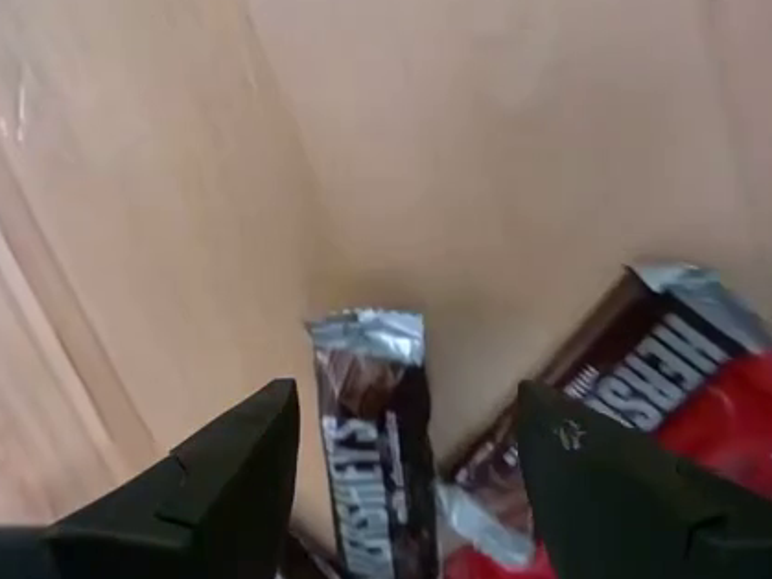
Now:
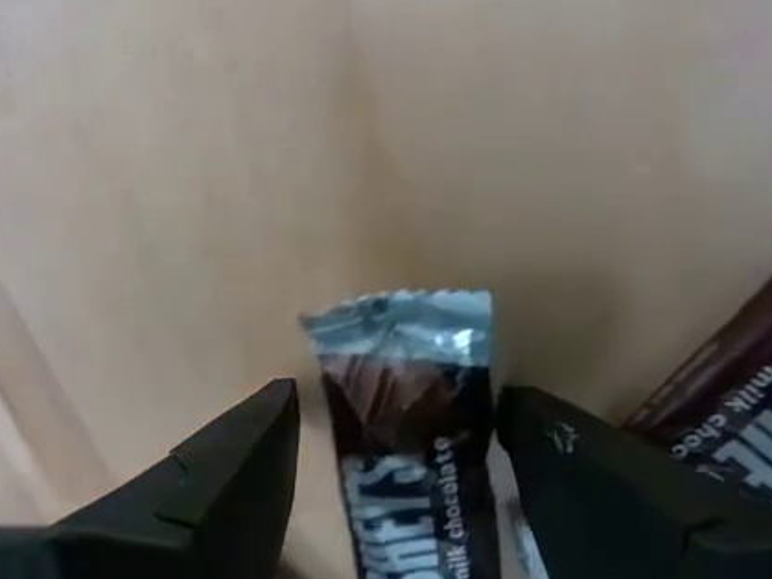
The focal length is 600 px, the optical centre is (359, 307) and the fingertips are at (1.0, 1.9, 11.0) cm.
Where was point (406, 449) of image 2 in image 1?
[364, 416]
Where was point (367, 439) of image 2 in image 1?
[339, 406]
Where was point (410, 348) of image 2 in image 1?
[371, 348]
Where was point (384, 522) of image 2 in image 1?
[348, 467]
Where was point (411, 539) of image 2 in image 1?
[367, 482]
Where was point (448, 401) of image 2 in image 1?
[393, 386]
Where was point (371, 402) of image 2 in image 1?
[342, 382]
